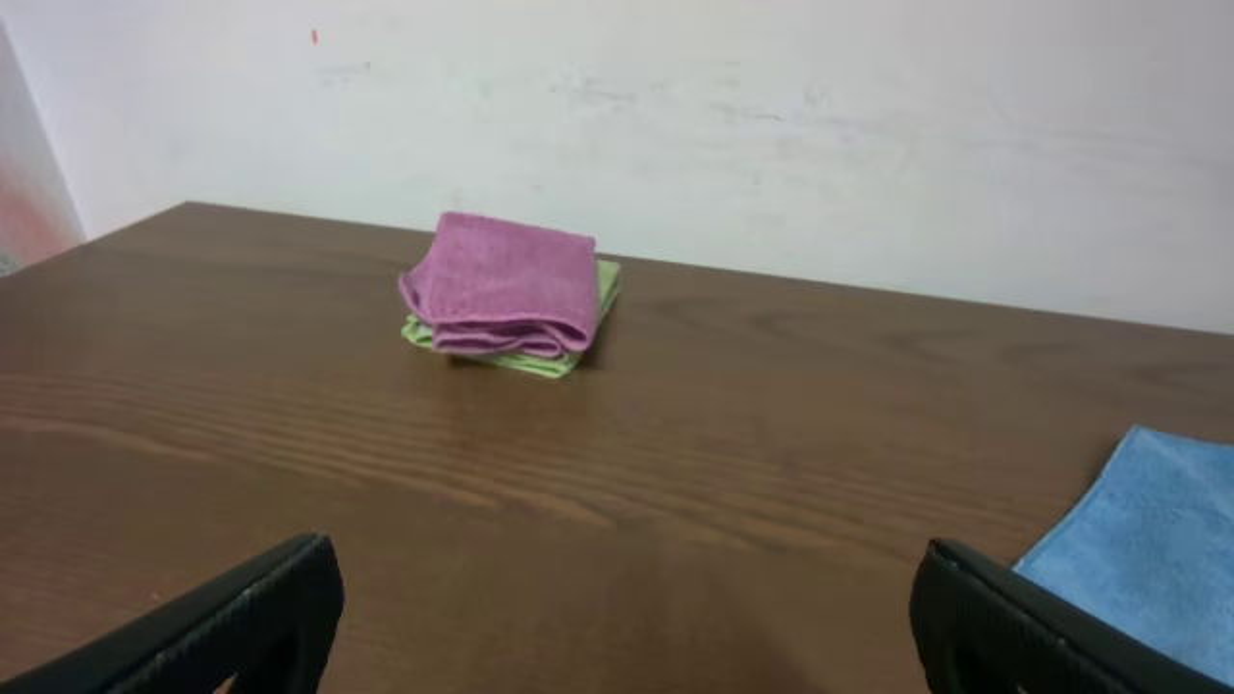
width across the purple cloth at 498,288	15.1 cm
the purple cloth at 498,288 distance from viewpoint	42.2 cm
